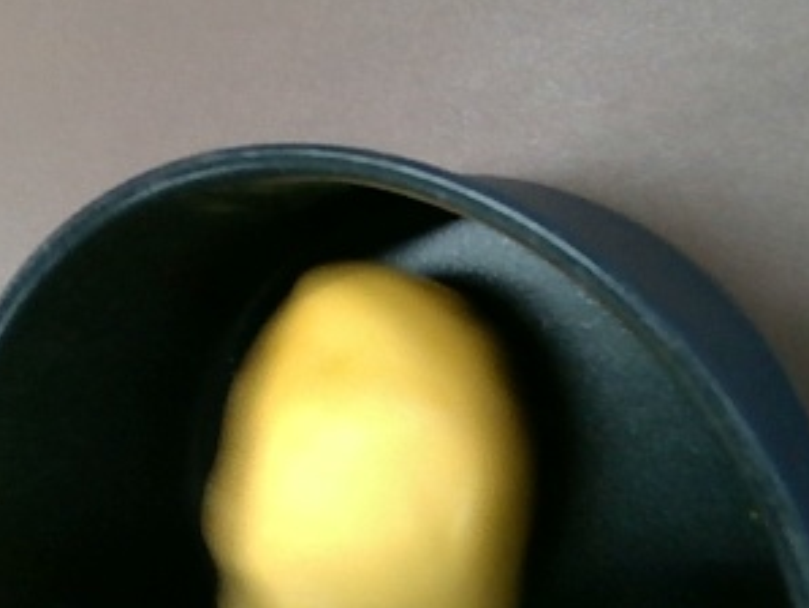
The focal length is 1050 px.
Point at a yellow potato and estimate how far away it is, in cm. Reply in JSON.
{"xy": [370, 479], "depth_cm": 20.1}
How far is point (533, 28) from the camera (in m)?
0.23
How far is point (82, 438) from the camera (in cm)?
23.9
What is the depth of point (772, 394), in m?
0.18
